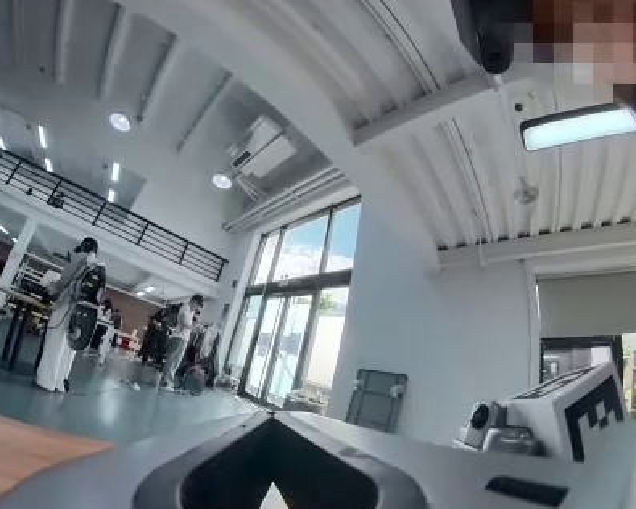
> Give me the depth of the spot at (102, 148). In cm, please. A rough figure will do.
473 cm.
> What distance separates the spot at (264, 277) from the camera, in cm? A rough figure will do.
618 cm.
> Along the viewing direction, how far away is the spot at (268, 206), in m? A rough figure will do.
6.41 m.
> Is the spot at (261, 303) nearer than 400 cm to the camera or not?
No.
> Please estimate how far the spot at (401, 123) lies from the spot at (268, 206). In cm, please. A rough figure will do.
522 cm.
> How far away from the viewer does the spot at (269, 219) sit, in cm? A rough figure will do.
664 cm.
